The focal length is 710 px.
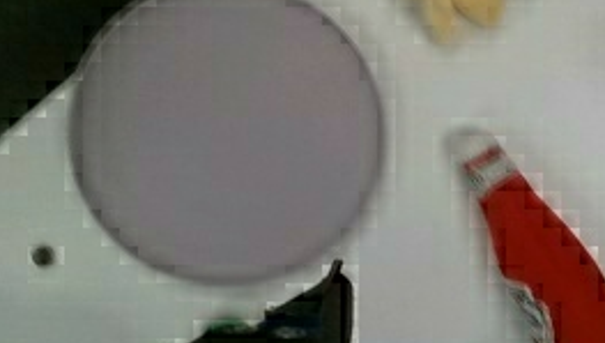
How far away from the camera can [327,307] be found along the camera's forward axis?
13.5cm

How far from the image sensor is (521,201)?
0.530 meters

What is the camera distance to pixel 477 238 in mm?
558

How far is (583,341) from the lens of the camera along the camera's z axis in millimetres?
522

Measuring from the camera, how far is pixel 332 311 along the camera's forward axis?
0.134m

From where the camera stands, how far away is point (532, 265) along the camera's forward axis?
1.734ft

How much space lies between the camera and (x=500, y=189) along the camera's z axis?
53.3cm

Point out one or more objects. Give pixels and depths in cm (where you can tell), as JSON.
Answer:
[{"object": "ketchup", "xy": [546, 261], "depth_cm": 52.7}, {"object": "plate", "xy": [226, 127]}]
